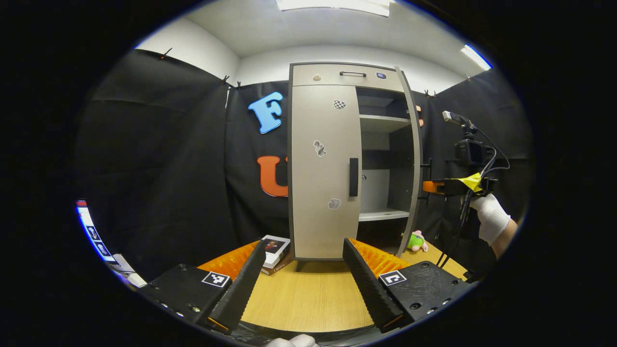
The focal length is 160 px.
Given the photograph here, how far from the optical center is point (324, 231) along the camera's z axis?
1.800 ft

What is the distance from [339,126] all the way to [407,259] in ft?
2.71

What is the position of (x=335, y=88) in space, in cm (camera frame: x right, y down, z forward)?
(10.9, -38.0, 50.0)

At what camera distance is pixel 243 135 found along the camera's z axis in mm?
974

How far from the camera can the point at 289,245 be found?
74.8 centimetres

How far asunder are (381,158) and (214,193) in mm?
1034

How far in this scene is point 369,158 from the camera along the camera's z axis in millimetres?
786

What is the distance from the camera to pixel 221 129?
89.2 centimetres

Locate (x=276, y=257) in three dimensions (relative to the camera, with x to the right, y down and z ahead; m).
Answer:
(-0.143, 0.437, 0.618)

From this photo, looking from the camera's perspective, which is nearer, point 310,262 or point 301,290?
point 301,290

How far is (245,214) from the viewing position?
102.7cm

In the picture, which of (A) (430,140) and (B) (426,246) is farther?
(A) (430,140)

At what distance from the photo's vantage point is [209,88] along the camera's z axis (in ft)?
2.40

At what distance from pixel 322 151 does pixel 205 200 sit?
2.548 ft

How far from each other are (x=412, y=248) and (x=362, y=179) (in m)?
0.56

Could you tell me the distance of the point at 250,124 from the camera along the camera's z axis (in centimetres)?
98.6

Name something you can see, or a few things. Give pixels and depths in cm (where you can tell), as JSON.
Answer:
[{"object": "small plush toy", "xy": [416, 240], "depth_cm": 63.7}, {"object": "shoe cabinet", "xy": [337, 77], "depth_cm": 49.3}, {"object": "lit screen", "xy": [94, 236]}, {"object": "shelves", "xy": [383, 214], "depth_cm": 58.8}, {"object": "wooden table", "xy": [308, 303]}]

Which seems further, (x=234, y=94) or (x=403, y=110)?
(x=234, y=94)
